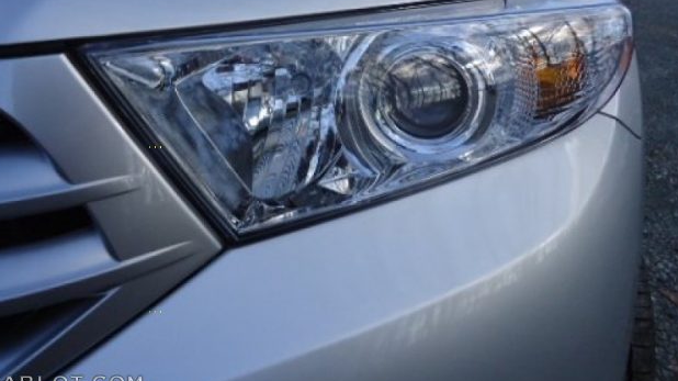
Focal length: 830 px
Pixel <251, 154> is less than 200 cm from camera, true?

Yes.

